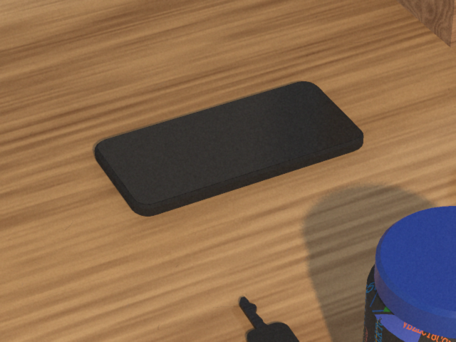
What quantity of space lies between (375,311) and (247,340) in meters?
0.11

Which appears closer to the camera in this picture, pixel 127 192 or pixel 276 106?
pixel 127 192

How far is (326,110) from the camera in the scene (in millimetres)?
860

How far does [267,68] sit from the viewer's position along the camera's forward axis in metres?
0.91

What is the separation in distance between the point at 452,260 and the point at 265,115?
0.26 m

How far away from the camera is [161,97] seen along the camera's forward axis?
2.913ft

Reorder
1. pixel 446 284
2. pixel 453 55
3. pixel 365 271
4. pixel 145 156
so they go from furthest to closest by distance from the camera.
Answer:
pixel 453 55 > pixel 145 156 > pixel 365 271 > pixel 446 284

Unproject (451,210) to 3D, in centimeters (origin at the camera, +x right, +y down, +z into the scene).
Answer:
(9.7, 1.7, 64.8)

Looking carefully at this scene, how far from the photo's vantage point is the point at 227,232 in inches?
30.99

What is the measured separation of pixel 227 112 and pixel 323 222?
0.341 ft

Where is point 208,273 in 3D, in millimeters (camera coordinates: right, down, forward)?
(-10, 52, 762)

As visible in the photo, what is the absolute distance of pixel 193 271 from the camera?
0.76 metres

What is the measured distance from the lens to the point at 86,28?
3.116ft

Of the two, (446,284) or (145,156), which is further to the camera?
(145,156)

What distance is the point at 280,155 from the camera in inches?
32.54

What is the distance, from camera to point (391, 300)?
613 mm

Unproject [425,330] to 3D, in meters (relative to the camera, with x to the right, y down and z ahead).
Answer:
(0.080, 0.065, 0.606)

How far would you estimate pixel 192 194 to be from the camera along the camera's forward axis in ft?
2.63

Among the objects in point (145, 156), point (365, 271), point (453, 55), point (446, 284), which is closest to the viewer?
point (446, 284)

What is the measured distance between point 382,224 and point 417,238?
158 millimetres

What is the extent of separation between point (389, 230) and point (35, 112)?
0.31 meters

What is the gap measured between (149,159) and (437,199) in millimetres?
160
